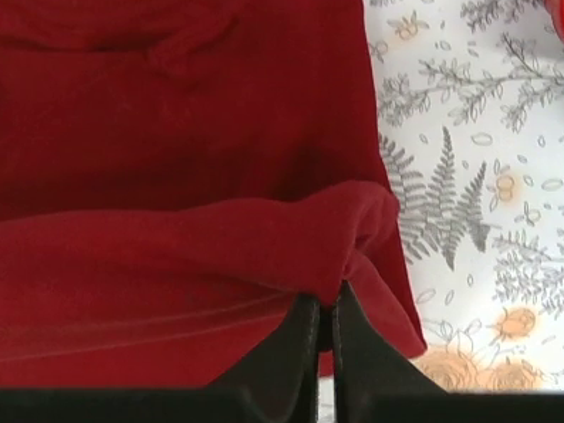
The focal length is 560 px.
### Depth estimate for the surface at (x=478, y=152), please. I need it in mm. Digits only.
278

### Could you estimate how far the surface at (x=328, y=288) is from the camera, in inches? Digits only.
5.2

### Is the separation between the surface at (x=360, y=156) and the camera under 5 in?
No.

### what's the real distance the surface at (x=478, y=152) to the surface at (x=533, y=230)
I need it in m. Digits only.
0.054

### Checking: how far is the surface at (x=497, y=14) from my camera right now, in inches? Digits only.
10.1

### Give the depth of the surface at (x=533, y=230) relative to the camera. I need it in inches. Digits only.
11.3

